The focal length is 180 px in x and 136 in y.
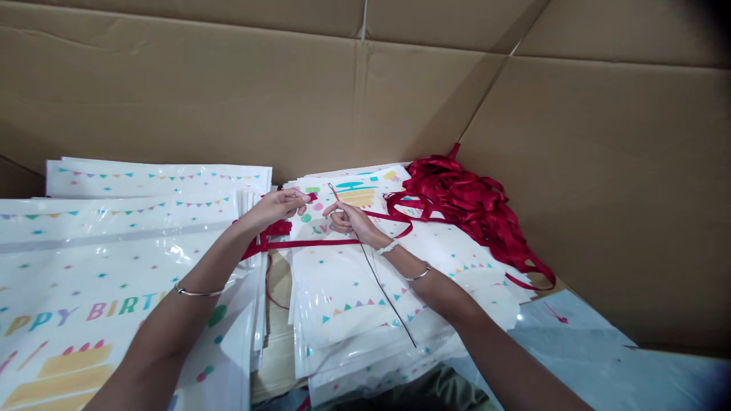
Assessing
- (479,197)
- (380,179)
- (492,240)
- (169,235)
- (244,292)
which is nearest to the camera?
(244,292)

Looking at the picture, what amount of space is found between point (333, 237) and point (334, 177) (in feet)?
0.953

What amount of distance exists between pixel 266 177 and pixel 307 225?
191 millimetres

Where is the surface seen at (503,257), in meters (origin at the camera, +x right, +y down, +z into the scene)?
(0.331, 0.160, 0.424)

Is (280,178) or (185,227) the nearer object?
(185,227)

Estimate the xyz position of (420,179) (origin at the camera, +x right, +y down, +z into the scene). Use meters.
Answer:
(0.180, -0.116, 0.565)

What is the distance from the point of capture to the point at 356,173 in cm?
62.4

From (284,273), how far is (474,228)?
50.2cm

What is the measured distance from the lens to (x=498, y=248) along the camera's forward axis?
437 mm

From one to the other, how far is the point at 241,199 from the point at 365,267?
1.090ft

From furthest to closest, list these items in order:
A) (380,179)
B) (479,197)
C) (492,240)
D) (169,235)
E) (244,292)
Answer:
(380,179) → (479,197) → (492,240) → (169,235) → (244,292)

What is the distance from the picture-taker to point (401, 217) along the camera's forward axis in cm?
49.8

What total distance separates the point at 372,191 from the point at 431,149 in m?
0.292

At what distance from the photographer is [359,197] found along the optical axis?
0.549 metres

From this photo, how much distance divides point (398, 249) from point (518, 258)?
0.309 meters

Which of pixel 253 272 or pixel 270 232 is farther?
pixel 270 232

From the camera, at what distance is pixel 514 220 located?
0.483 m

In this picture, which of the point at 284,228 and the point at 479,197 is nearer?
the point at 284,228

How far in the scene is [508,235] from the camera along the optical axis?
1.476 ft

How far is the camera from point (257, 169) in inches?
17.97

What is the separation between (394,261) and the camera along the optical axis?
0.324m

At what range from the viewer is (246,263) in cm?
36.4

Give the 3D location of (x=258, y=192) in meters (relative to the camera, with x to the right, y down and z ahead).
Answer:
(-0.257, -0.048, 0.437)
